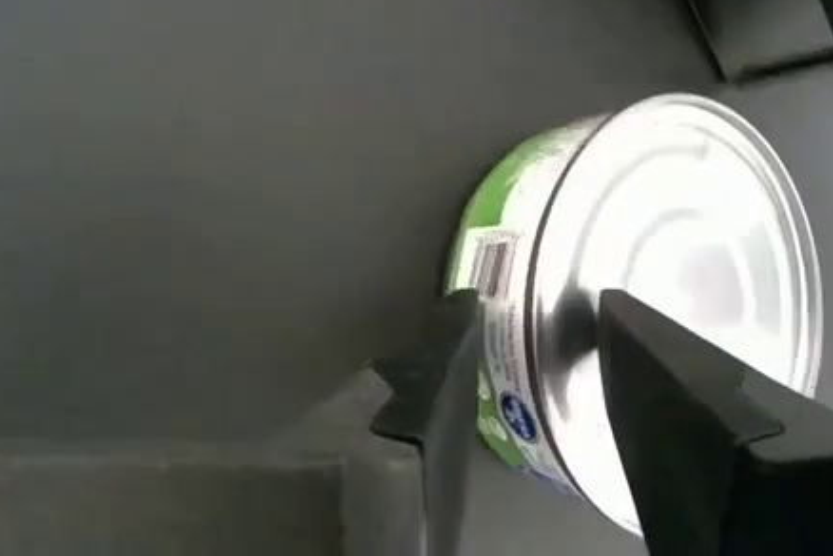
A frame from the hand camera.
Distance from the claw tips to the can at pixel (638, 202) is estimated at three centimetres.
